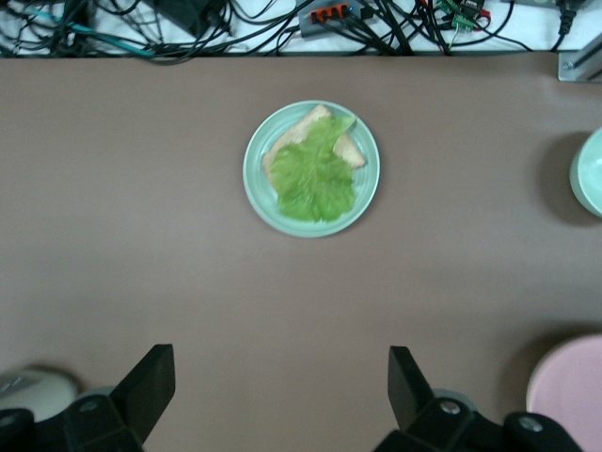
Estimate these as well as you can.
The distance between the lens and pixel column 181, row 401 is 0.55 meters.
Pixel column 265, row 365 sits 0.54 meters from the camera.
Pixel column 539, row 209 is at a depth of 0.50 meters.
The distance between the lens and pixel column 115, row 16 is 0.60 meters.
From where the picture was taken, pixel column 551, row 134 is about 0.51 meters away.
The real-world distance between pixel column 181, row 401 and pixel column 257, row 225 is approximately 0.29 meters.
